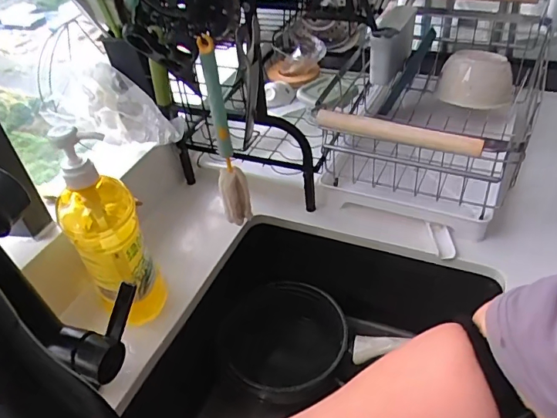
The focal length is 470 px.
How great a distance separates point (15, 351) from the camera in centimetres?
18.9

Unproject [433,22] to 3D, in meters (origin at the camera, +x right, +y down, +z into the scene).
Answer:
(0.292, -0.350, 0.878)

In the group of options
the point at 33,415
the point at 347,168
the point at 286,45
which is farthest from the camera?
the point at 286,45

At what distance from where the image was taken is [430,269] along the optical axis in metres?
0.66

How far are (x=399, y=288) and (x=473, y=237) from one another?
13.7 centimetres

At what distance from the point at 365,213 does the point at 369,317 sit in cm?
18.9

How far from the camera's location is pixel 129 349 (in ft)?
1.86

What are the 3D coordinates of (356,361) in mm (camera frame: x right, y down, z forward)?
(111, 219, 671)

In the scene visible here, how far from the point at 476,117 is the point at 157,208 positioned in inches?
22.22

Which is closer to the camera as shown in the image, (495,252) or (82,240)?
(82,240)

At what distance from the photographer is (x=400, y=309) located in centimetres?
73.1

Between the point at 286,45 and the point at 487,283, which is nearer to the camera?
the point at 487,283

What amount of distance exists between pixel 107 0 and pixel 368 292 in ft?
1.78

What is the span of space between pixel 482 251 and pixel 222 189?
359 millimetres

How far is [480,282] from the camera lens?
24.92 inches

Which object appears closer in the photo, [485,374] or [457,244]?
[485,374]

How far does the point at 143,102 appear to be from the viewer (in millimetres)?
575

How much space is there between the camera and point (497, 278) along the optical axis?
61.0 centimetres

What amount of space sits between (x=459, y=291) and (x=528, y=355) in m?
0.40

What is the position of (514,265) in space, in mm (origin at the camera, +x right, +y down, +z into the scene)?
(307, 74, 610)

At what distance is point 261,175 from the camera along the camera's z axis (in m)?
0.74

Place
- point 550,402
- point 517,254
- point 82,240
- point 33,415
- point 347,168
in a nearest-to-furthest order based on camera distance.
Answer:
1. point 33,415
2. point 550,402
3. point 82,240
4. point 517,254
5. point 347,168

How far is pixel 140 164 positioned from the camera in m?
0.78
